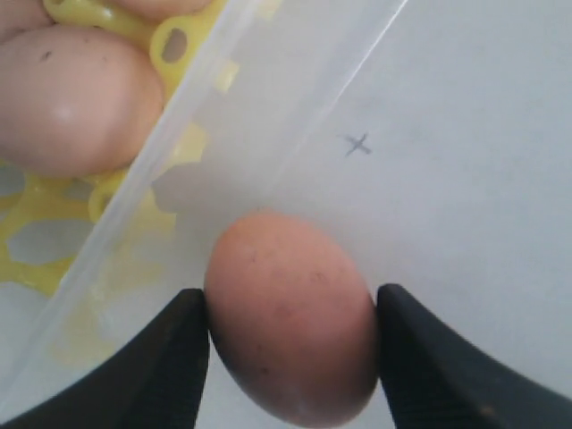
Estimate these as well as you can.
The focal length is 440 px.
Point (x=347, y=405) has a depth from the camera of 99 mm.
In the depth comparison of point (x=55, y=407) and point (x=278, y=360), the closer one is point (x=55, y=407).
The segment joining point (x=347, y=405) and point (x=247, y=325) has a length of 28 mm.
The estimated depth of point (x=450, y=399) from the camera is 70 mm.
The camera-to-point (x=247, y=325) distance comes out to 99 mm.
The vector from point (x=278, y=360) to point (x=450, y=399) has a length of 38 mm.
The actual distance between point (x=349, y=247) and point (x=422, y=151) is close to 39 mm.
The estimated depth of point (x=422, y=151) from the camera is 139 mm.
